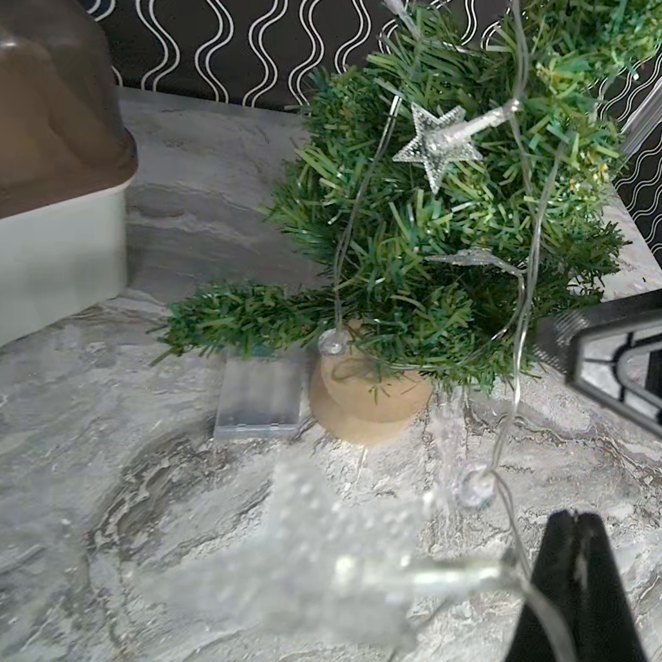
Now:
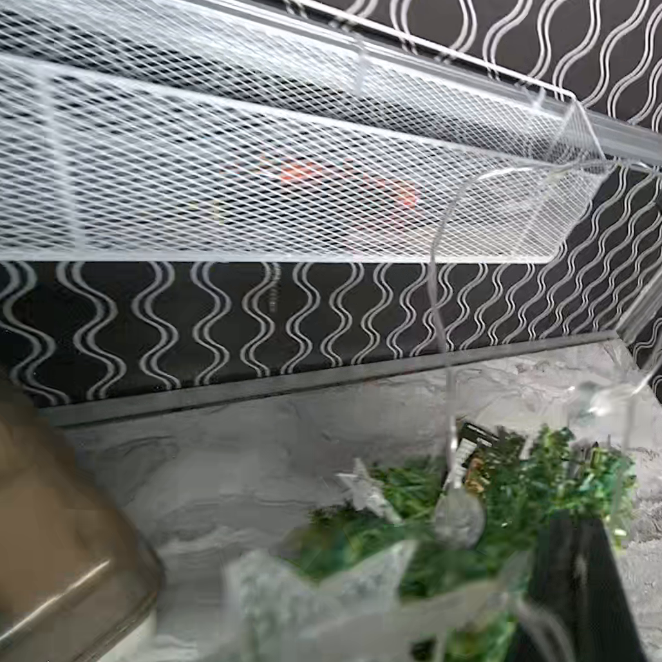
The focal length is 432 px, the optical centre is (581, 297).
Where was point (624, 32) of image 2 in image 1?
out of view
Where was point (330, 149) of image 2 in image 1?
out of view
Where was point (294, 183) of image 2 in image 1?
out of view
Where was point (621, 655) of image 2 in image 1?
on the gripper
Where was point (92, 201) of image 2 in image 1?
out of view
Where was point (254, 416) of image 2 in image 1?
[214, 127]
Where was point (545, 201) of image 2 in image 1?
out of view
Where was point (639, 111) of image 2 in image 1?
out of view
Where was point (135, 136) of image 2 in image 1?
out of view
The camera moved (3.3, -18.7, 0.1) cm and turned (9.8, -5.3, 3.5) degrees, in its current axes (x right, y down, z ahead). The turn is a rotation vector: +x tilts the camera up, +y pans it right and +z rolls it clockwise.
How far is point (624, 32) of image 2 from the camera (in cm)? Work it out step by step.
In image 1: out of view, so can't triangulate
Depth ≈ 45.9 cm
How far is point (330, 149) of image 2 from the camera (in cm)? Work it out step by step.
In image 1: out of view, so can't triangulate
Depth ≈ 24.1 cm
